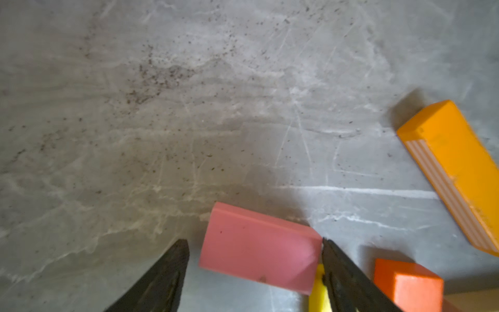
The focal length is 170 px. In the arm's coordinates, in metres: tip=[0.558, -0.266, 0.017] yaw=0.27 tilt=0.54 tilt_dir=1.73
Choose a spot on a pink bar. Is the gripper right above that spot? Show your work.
Pink bar: pixel (256, 254)
Spot straight below the gripper: (251, 250)
Error right in the picture ≈ 0.001 m
Error up in the picture ≈ 0.003 m
Picture right, in the arm's axes = (cos(yaw), sin(yaw)) = (cos(0.27), sin(0.27)) = (0.964, 0.267)
Picture up, in the arm's axes = (-sin(yaw), cos(yaw)) = (-0.267, 0.964)
Move = error right × picture right + error up × picture up = 0.001 × (0.964, 0.267) + 0.003 × (-0.267, 0.964) = (0.000, 0.003) m
New position = tip + move = (0.558, -0.266) + (0.000, 0.003) = (0.558, -0.263) m
Distance to move = √(0.000² + 0.003²) = 0.003 m
Lined up (within 0.02 m)? 0.003 < 0.02, so yes
